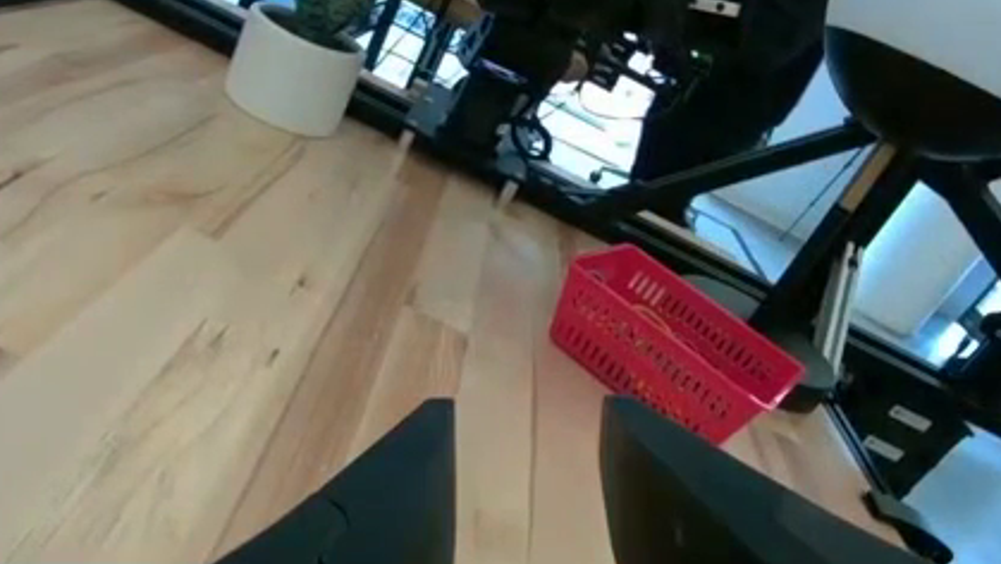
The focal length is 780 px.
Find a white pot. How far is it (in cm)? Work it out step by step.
Pixel: (295, 77)
Opposite edges: (237, 45), (348, 101)
Size in pixels = √((348 − 237)² + (101 − 45)²) = 124 px
Physical size ≈ 9.9 cm
Distance = focal length × physical size / size in pixels = 780 × 9.9 / 124 = 62.3 cm
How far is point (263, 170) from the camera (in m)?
0.544
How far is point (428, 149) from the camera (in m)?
0.727
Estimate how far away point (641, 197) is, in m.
0.749
